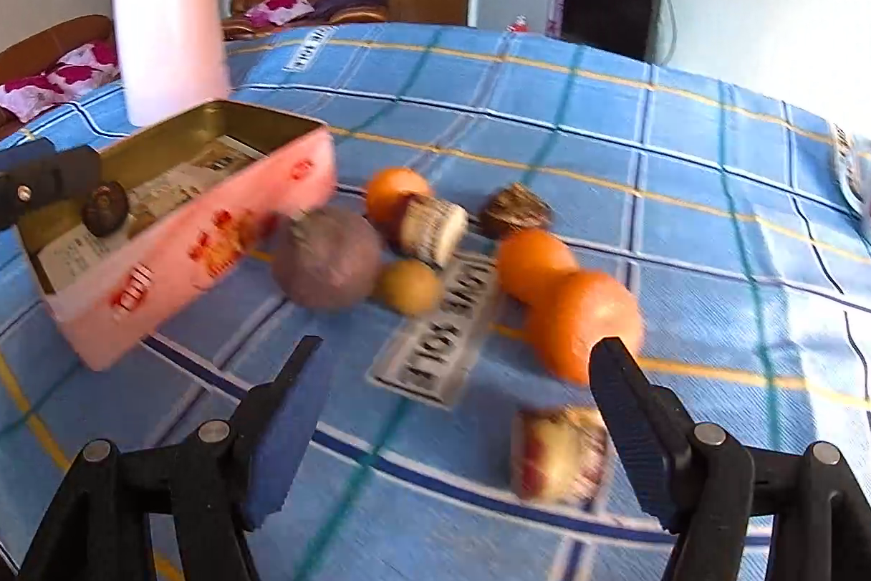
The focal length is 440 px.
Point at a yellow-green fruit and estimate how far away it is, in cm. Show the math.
Pixel: (407, 284)
Edges: (381, 272), (437, 300)
Span in pixels = √((437 − 381)² + (300 − 272)²) = 63 px
True span ≈ 2.8 cm
Distance = focal length × true span / span in pixels = 440 × 2.8 / 63 = 19.6 cm
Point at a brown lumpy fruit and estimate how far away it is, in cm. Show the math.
Pixel: (328, 252)
Edges: (320, 309), (332, 207)
Span in pixels = √((332 − 320)² + (309 − 207)²) = 103 px
True span ≈ 4.4 cm
Distance = focal length × true span / span in pixels = 440 × 4.4 / 103 = 18.8 cm
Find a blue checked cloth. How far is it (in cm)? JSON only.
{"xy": [682, 184], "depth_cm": 31.6}
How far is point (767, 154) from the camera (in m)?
0.34
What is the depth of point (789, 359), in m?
0.17
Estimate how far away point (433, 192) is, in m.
0.29
